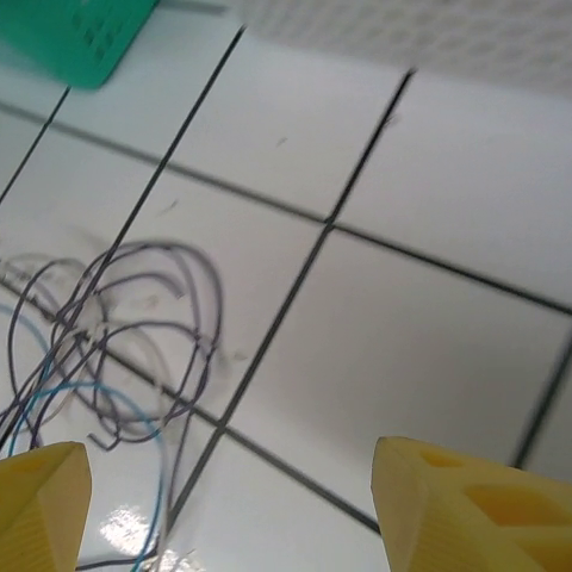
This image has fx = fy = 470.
Is the right half of the image free of the part of the white basket at (x=542, y=44)?
=> no
If this photo were cropped to just its left half, would most of the white basket at (x=542, y=44) survive the crop?
=> no
